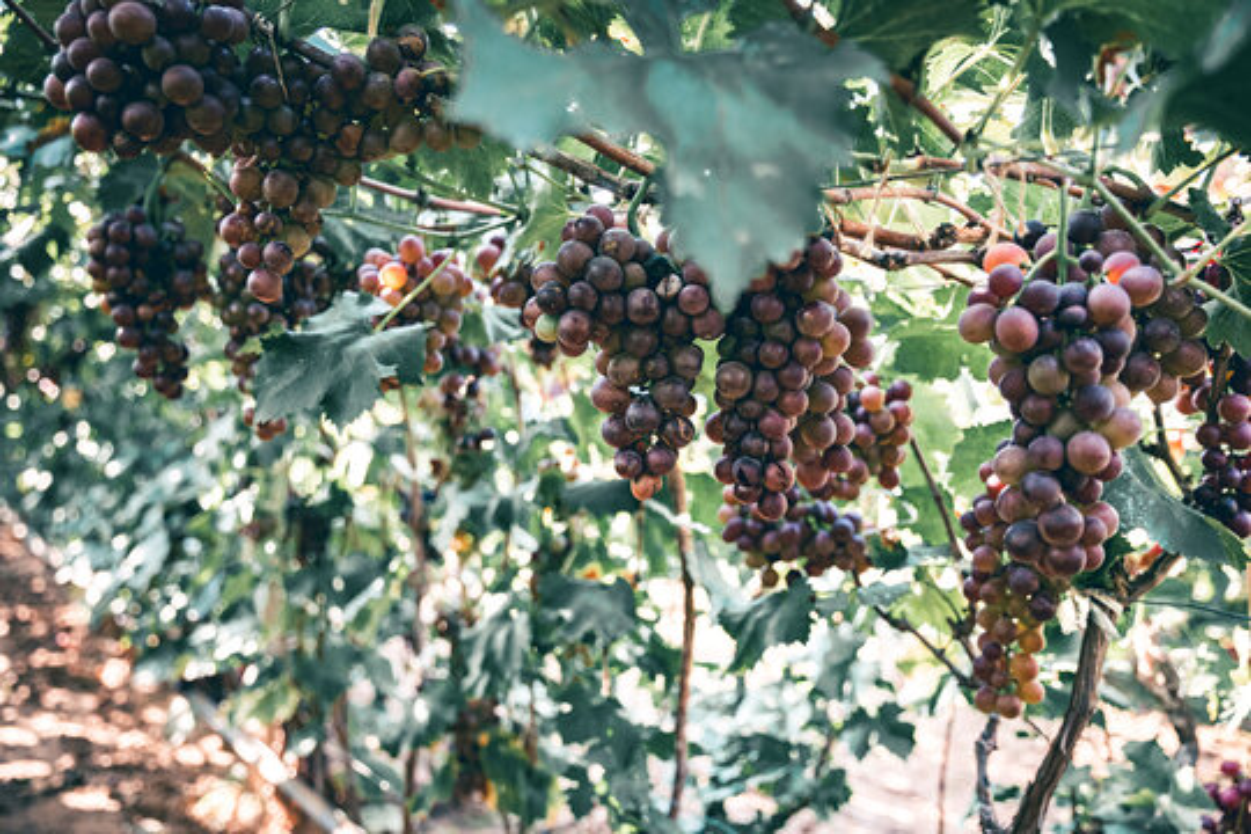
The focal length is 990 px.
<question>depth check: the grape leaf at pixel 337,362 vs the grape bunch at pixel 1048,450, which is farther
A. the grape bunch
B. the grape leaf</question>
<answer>B.</answer>
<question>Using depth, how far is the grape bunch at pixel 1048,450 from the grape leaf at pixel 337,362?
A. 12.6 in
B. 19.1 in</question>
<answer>B.</answer>
